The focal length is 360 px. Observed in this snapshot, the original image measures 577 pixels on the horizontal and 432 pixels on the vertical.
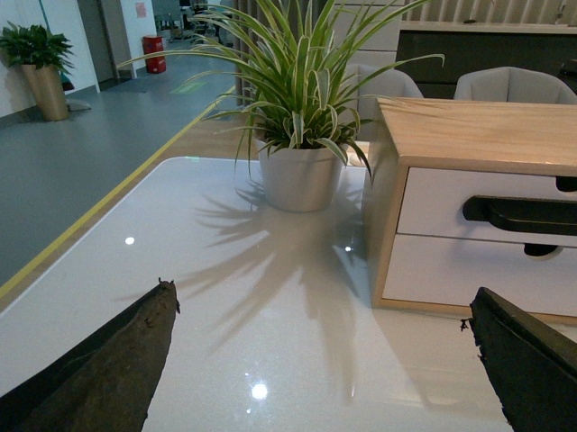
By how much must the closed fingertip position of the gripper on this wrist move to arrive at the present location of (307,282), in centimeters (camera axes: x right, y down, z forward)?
(1.9, 6.4, 40.4)

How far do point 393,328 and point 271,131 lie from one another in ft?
1.174

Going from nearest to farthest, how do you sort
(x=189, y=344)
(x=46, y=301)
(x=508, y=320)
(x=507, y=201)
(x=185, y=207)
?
1. (x=508, y=320)
2. (x=507, y=201)
3. (x=189, y=344)
4. (x=46, y=301)
5. (x=185, y=207)

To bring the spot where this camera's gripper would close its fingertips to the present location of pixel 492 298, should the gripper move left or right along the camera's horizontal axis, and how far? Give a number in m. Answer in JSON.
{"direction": "right", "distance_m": 0.044}

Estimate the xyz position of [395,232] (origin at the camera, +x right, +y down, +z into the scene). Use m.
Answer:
(0.117, 0.012, 0.392)

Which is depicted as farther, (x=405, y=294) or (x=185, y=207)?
(x=185, y=207)

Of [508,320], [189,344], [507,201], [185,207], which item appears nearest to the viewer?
[508,320]

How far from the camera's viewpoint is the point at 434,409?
35.1cm

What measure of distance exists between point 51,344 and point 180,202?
341mm

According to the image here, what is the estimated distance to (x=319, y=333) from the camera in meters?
0.428

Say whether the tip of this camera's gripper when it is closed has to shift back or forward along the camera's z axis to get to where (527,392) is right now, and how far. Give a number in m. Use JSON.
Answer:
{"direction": "back", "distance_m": 0.023}

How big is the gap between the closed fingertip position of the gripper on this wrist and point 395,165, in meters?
0.289

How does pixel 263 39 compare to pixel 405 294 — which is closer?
pixel 405 294

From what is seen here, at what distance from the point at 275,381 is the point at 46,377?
342 millimetres

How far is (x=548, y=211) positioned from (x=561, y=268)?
0.096 metres

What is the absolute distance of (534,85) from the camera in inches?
45.03

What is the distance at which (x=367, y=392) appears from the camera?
365 mm

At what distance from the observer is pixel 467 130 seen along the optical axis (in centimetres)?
42.2

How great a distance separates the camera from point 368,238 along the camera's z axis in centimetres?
54.1

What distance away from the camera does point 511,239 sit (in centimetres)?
38.2

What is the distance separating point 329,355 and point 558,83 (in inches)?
48.33

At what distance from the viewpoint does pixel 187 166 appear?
83.4 centimetres

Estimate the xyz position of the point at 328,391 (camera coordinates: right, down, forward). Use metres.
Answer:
(0.041, 0.174, 0.367)

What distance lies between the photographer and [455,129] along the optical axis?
1.393 feet

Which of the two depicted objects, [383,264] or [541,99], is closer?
[383,264]

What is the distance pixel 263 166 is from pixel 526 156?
0.397 meters

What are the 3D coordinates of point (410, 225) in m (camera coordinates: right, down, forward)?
(0.131, 0.004, 0.384)
